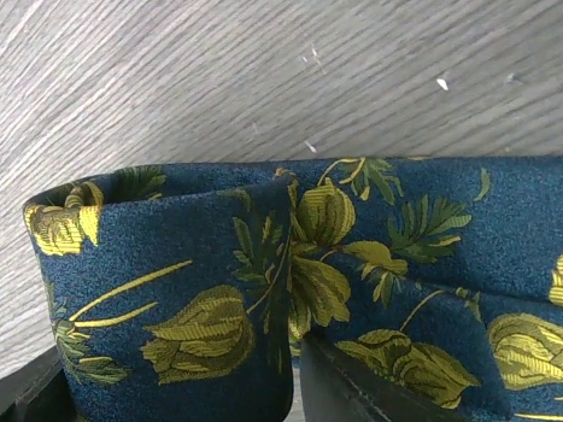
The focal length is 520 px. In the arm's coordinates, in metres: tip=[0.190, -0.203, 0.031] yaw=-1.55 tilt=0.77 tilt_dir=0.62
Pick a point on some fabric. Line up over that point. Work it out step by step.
Fabric: pixel (453, 262)
Spot straight below the gripper: (198, 348)
Offset right in the image ≈ 0.063 m
Offset up in the image ≈ 0.029 m
Image right, in the arm's axes = (cos(yaw), sin(yaw)) = (cos(-1.55), sin(-1.55)) = (0.021, -1.000)
Image up, in the arm's axes = (-sin(yaw), cos(yaw)) = (1.000, 0.021)
Move = offset right * image right + offset up * image up = 0.063 * (0.021, -1.000) + 0.029 * (1.000, 0.021) = (0.030, -0.062) m
New position = tip + move = (0.190, -0.203) + (0.030, -0.062) = (0.220, -0.265) m
Distance to move = sqrt(0.030^2 + (-0.062)^2) = 0.069 m
Already lined up (within 0.02 m)? 0.069 >= 0.02, so no
